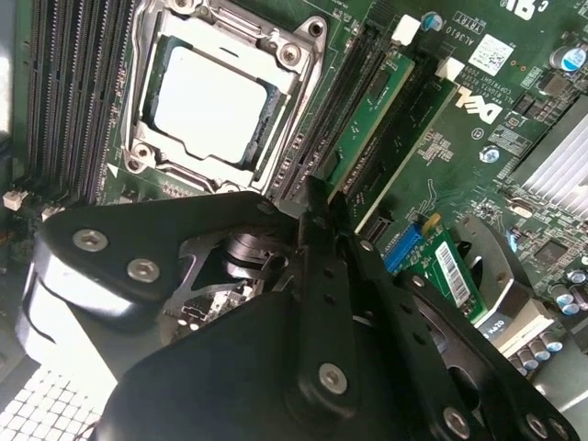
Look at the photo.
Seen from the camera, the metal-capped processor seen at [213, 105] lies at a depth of 15.8 cm.
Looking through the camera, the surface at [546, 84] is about 14.3 cm away.
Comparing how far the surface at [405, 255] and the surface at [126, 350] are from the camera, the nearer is the surface at [126, 350].
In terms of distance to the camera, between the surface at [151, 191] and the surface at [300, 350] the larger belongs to the surface at [151, 191].
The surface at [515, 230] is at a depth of 17.9 cm.
